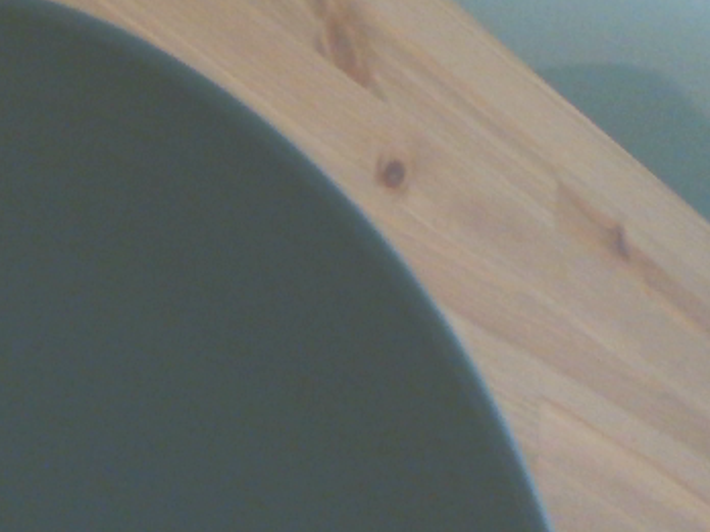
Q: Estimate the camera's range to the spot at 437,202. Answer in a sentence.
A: The depth is 58.1 centimetres.
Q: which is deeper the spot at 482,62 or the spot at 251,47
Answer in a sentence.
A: I think the spot at 482,62.
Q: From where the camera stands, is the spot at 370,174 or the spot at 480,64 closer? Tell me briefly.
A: The spot at 370,174, by the look of it.
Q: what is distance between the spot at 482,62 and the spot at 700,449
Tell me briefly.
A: About 25.7 centimetres, straight-line.
